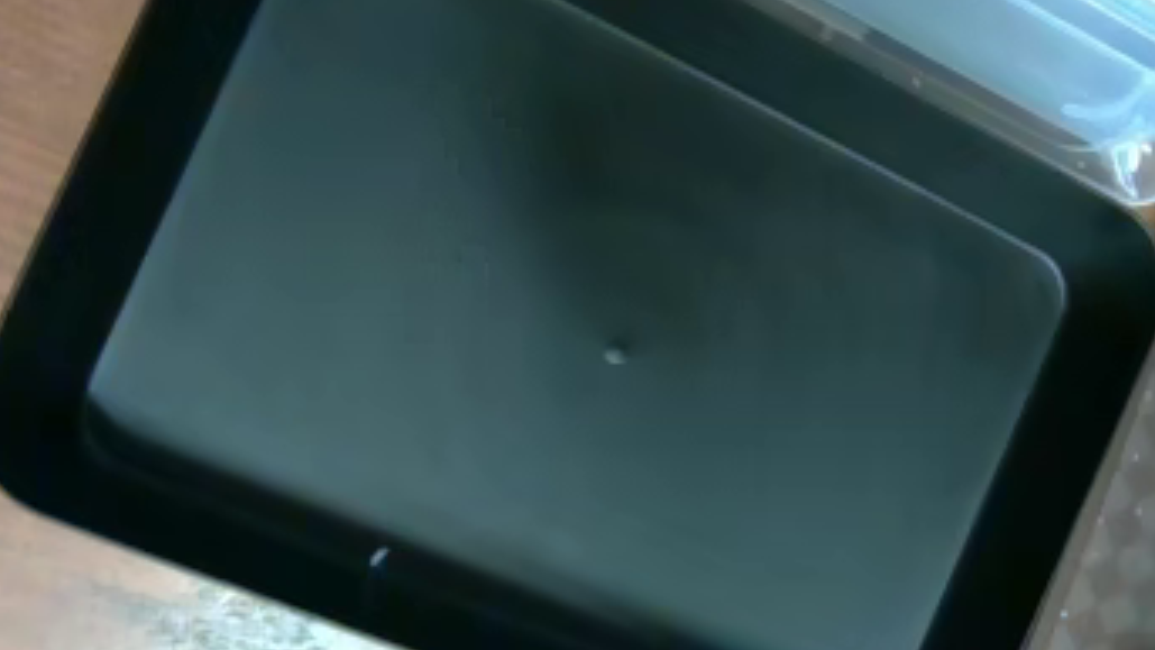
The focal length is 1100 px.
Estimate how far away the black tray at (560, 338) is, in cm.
30.3
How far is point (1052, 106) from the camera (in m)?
0.327
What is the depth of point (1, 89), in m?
0.281
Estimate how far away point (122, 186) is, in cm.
28.4
